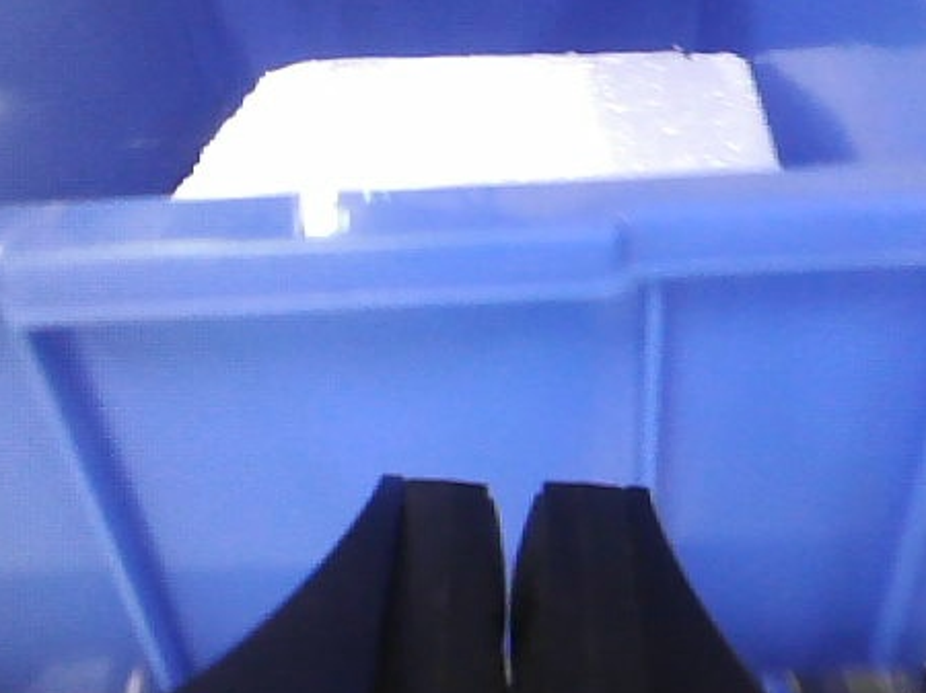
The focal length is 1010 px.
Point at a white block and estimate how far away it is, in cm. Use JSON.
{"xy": [486, 120], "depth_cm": 45.3}
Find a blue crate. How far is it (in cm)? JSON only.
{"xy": [464, 251], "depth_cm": 19.0}
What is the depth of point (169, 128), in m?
0.54
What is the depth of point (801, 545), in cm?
26.9
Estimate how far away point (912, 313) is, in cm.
22.4
